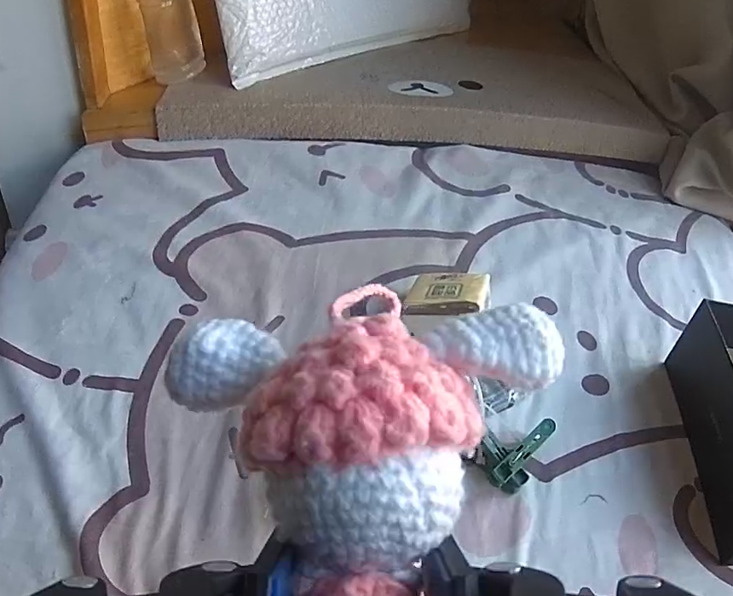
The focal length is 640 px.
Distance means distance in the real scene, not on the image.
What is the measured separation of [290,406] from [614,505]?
0.313 m

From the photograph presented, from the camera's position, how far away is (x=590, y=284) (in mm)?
514

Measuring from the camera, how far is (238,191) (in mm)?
567

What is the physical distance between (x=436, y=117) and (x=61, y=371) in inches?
16.95

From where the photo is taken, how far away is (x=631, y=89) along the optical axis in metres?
0.739

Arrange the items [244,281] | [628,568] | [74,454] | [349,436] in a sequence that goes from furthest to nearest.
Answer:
[244,281] > [74,454] > [628,568] > [349,436]

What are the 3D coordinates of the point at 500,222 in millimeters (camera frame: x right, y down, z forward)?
(120, -70, 564)

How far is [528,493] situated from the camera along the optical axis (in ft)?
1.194

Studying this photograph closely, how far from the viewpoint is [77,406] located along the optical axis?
386 millimetres

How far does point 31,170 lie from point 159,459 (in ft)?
1.557

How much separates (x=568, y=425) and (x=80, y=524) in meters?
0.315

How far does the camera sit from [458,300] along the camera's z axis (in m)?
0.415

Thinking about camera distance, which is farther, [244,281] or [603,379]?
[244,281]

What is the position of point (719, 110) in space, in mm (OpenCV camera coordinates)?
(427, -244, 670)

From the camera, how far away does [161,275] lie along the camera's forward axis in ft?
1.574

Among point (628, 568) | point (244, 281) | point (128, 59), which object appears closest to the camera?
point (628, 568)

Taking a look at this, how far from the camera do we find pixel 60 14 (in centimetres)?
55.0

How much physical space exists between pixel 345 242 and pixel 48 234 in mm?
267

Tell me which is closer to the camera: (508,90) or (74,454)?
(74,454)

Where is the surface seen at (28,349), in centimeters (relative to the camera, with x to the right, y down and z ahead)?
(-24.7, 3.1, 41.9)

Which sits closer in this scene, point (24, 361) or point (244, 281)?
point (24, 361)

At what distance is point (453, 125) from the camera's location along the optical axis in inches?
25.12

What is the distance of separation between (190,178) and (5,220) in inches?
13.83
